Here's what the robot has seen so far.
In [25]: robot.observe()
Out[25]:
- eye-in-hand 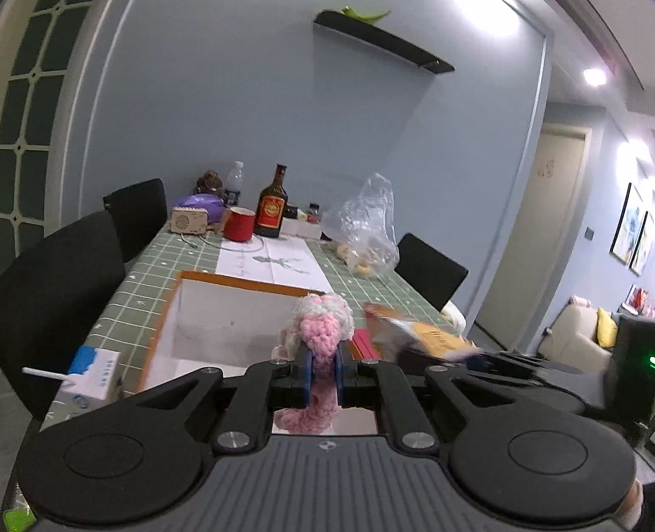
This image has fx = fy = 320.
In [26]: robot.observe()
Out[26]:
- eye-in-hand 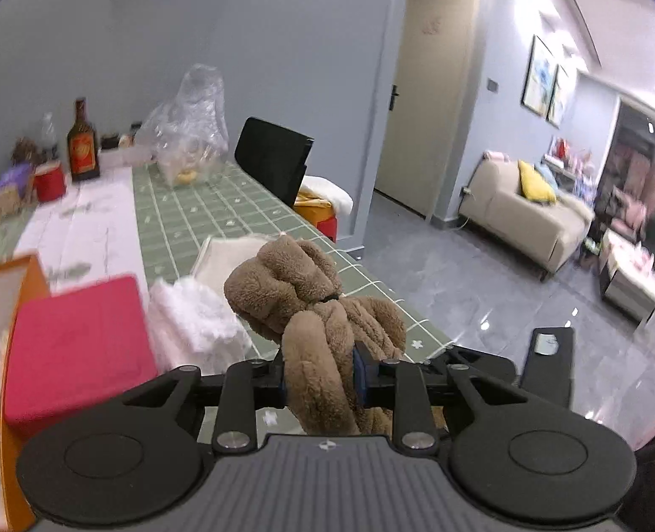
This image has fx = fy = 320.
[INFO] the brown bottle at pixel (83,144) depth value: 62.1 cm
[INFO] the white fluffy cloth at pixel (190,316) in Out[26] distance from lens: 28.6 cm
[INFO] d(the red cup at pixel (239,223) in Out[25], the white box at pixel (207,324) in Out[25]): 52.0 cm
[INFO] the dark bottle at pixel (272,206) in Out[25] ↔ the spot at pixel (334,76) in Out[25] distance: 57.5 cm
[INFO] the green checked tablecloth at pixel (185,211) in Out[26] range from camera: 57.0 cm
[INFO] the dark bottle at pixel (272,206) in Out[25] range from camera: 101.2 cm
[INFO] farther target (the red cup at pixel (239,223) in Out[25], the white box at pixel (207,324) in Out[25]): The red cup
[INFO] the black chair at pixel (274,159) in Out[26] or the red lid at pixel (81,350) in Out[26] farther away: The black chair
